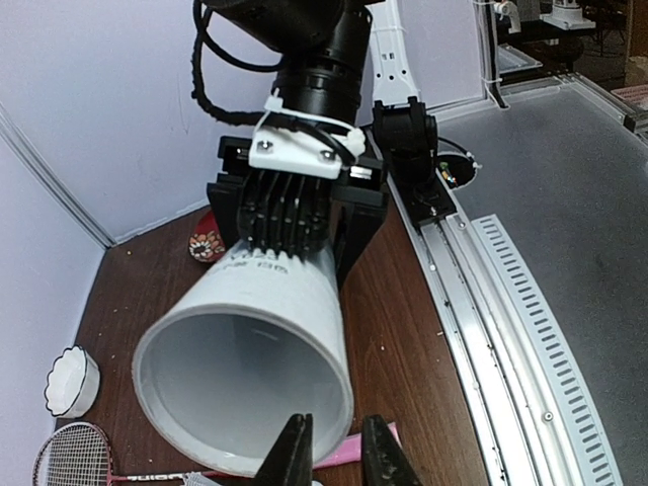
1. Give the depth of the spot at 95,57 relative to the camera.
~47.7 cm
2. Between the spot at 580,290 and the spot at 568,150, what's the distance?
~28.7 cm
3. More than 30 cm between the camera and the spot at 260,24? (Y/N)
N
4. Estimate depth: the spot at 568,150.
~47.6 cm
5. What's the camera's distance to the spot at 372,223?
~19.7 cm
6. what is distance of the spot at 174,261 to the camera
~61.5 cm
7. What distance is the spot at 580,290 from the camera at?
~33.4 cm
